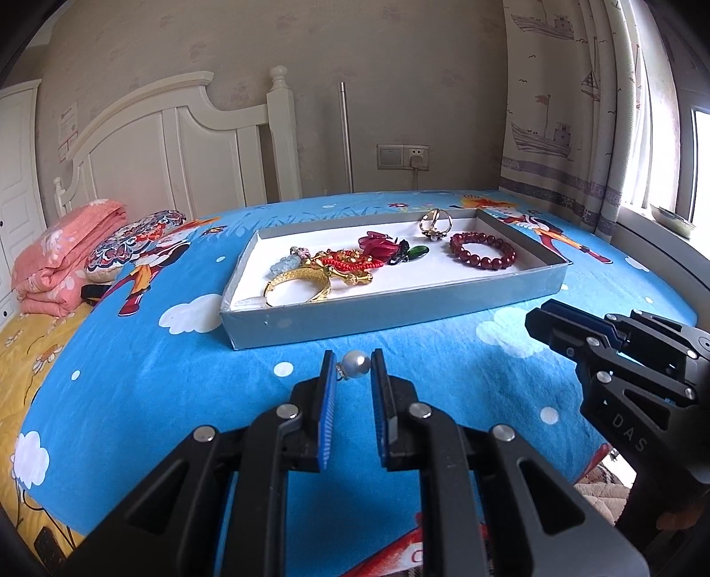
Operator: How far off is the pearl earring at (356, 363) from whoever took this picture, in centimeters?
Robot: 12.2 centimeters
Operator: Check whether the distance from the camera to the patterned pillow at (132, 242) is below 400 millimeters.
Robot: no
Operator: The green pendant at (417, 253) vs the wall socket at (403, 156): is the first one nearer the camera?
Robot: yes
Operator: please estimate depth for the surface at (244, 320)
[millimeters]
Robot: 164 millimeters
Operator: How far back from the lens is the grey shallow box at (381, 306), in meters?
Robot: 0.176 meters
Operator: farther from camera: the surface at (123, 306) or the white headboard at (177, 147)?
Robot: the white headboard at (177, 147)
